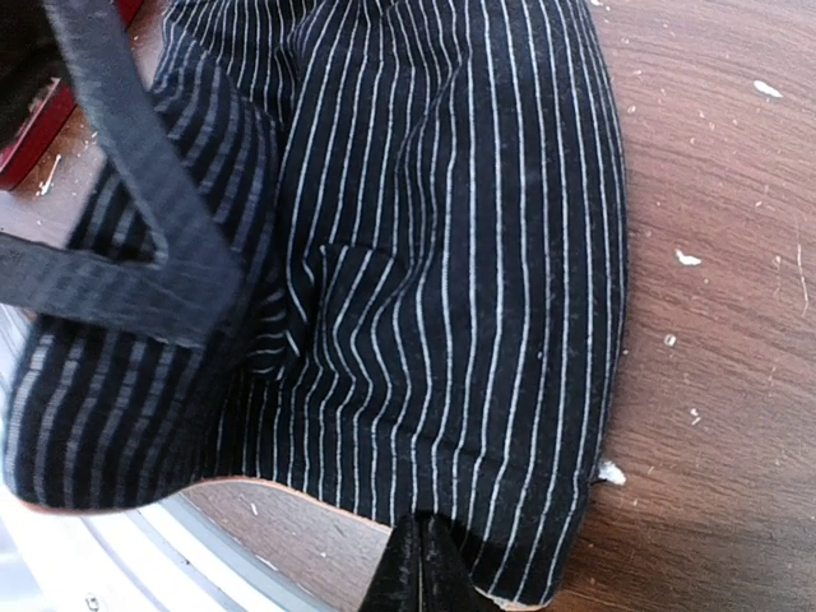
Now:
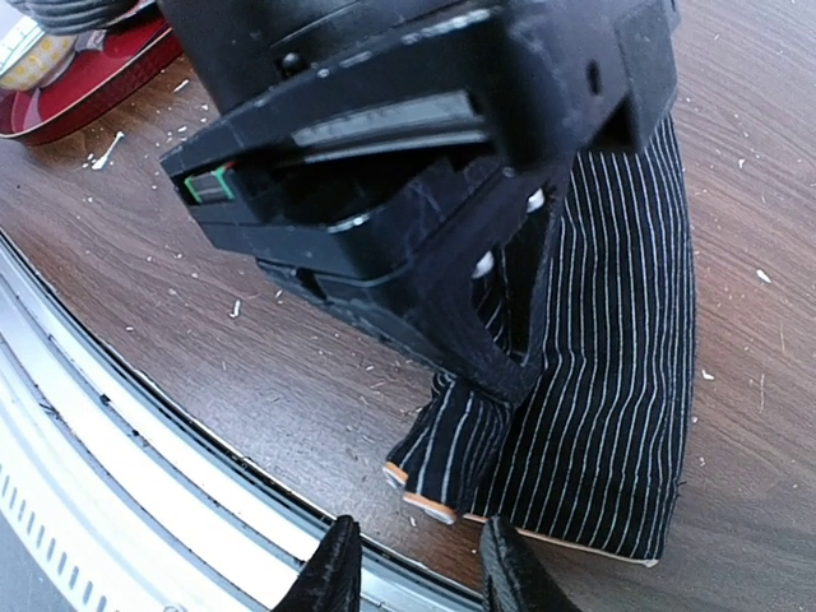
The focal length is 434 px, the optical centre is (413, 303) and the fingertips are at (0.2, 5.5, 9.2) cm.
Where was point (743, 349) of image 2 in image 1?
[753, 206]
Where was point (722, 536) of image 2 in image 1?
[745, 547]
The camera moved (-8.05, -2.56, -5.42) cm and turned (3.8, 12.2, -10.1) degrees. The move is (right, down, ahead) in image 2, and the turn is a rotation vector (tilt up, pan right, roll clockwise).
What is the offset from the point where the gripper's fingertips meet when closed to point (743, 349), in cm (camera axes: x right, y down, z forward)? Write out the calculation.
Same point in image 1: (753, 206)
Lens distortion: too large to triangulate
Depth by eye ≈ 15.6 cm
Right of the camera ≈ 14.9 cm
Down from the camera ≈ 2.1 cm
From the fingertips = (right, down, depth) - fingertips = (14.9, 2.1, 15.6) - (0.2, 5.5, 9.2) = (14.7, -3.4, 6.4) cm
Between the fingers? no
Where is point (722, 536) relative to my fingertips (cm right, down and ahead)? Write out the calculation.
Same point in image 1: (745, 547)
Lens distortion: too large to triangulate
Depth by eye ≈ 13.3 cm
Right of the camera ≈ 13.1 cm
Down from the camera ≈ 9.9 cm
From the fingertips = (right, down, depth) - fingertips = (13.1, 9.9, 13.3) - (0.2, 5.5, 9.2) = (12.9, 4.4, 4.1) cm
Between the fingers? no
